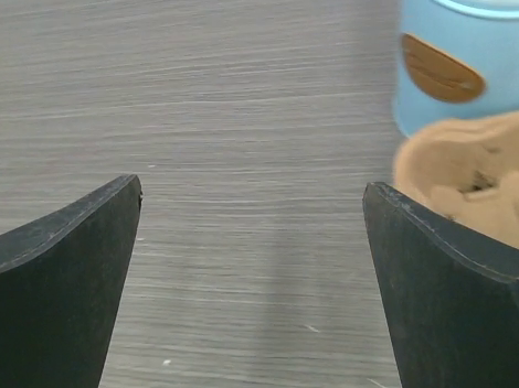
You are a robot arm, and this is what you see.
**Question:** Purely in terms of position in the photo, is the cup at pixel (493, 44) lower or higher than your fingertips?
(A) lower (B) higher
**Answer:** (B) higher

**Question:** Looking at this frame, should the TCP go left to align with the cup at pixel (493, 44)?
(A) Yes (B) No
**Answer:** (B) No

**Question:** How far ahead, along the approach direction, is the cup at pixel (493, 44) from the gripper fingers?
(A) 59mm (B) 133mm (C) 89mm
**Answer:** (C) 89mm

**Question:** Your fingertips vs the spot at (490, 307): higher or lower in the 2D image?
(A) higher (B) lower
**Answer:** (A) higher

